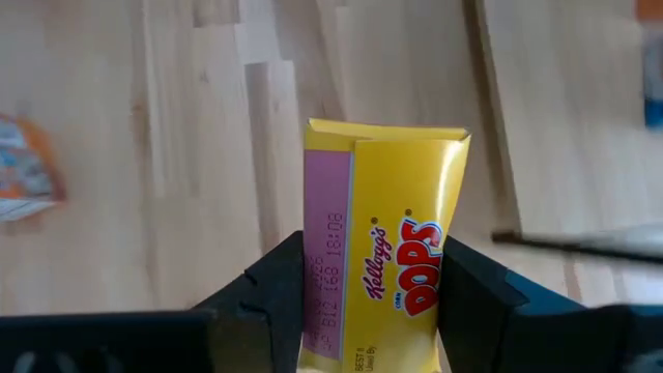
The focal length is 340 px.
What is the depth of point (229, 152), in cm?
29.4
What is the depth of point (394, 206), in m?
0.08
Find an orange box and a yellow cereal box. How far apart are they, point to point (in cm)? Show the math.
Orange box: at (31, 185), depth ≈ 26.3 cm
Yellow cereal box: at (383, 171), depth ≈ 8.1 cm
Difference in the image plane ≈ 25.3 cm
Depth difference = 26.3 − 8.1 = 18.2 cm
Total distance = √(difference in the image plane² + depth difference²) = √(25.3² + 18.2²) = 31.2 cm
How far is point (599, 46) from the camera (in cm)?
27.1
